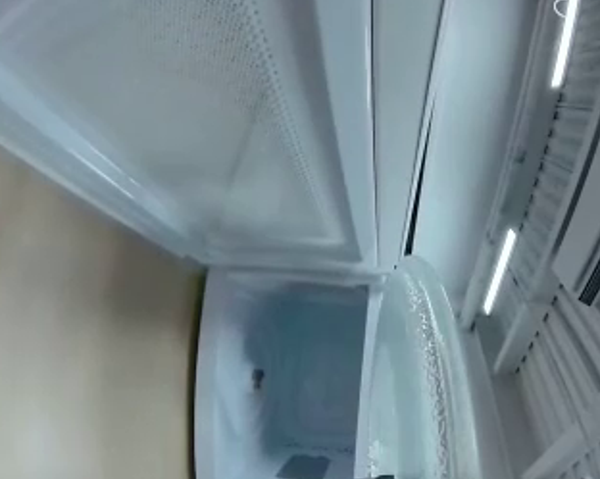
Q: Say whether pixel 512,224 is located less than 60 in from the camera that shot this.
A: No
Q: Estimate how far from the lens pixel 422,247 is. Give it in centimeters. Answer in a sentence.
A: The z-distance from the camera to pixel 422,247 is 438.3 cm.
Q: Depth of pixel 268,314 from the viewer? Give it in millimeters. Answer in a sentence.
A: Pixel 268,314 appears at a camera distance of 504 mm.
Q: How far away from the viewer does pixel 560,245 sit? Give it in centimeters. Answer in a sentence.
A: From the lens, pixel 560,245 is about 218.4 cm away.
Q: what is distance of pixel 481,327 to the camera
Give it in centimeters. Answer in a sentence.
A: Along the camera's viewing axis, pixel 481,327 is 395.2 cm out.
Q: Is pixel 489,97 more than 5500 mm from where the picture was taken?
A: No
